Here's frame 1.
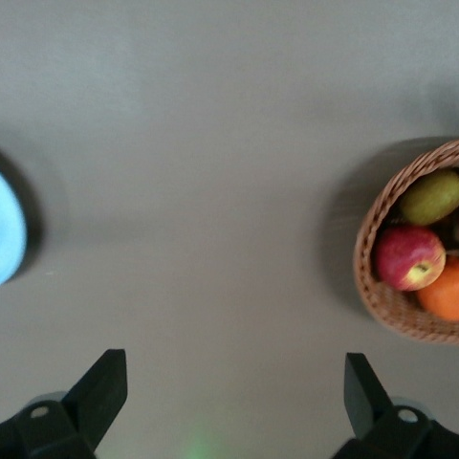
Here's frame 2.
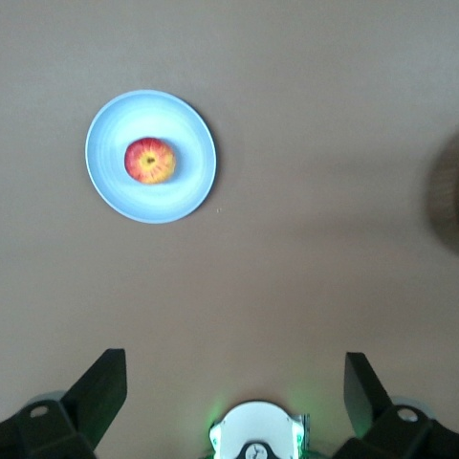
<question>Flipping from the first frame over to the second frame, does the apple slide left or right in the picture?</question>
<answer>Left.</answer>
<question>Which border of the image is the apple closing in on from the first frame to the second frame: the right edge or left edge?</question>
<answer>Left edge.</answer>
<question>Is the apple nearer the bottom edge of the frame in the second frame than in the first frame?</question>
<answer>No.</answer>
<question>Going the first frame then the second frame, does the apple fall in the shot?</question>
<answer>No.</answer>
